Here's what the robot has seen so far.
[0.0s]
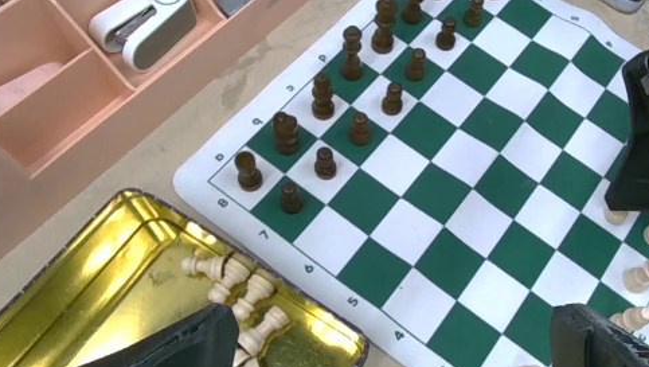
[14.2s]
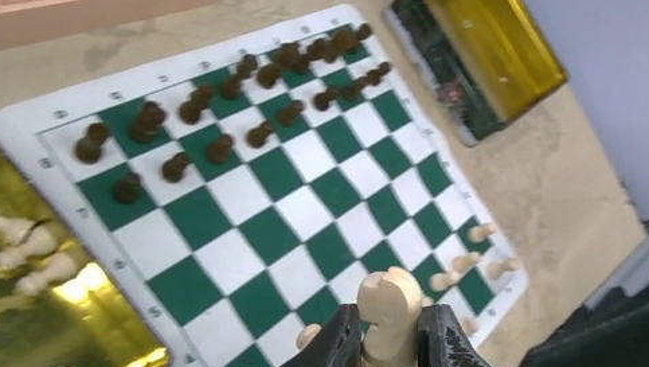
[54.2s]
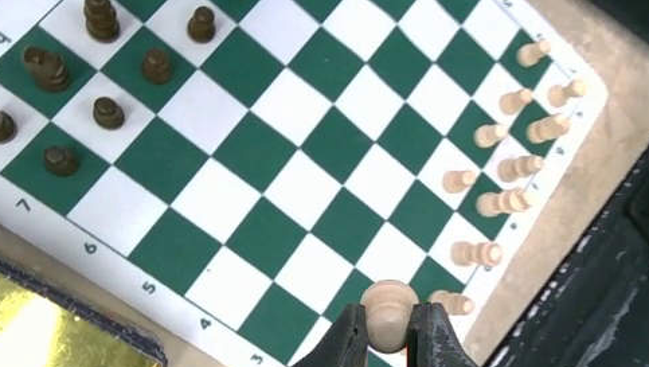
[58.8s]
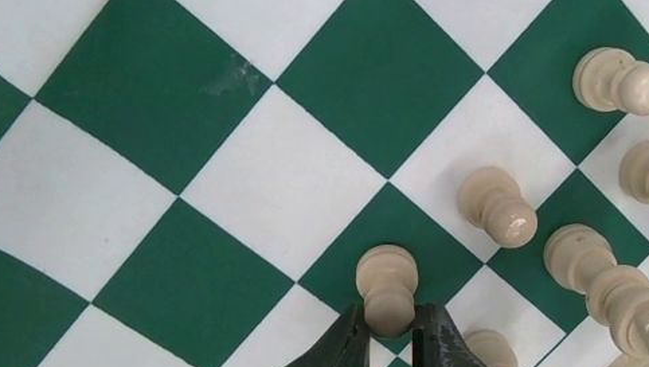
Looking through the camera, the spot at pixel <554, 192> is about 15.0 cm away.
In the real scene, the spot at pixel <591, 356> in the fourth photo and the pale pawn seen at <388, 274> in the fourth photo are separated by 7.4 cm, point to point.
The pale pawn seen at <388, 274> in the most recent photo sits 14.7 cm from the camera.
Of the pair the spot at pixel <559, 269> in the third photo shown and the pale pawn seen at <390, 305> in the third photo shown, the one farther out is the spot at pixel <559, 269> in the third photo shown.
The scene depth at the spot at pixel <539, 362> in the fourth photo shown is 16.4 cm.
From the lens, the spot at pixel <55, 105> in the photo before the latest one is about 34.1 cm away.
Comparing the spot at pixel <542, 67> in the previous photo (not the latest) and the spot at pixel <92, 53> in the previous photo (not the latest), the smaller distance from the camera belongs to the spot at pixel <92, 53> in the previous photo (not the latest).
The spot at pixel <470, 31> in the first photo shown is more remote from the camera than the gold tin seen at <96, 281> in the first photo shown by 9.3 cm.
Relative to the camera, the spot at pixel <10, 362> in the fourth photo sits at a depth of 16.2 cm.
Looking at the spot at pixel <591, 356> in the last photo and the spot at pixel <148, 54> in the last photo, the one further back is the spot at pixel <591, 356> in the last photo.
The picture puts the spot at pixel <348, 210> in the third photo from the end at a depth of 48.3 cm.
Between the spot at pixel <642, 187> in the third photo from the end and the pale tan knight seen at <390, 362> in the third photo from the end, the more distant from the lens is the spot at pixel <642, 187> in the third photo from the end.
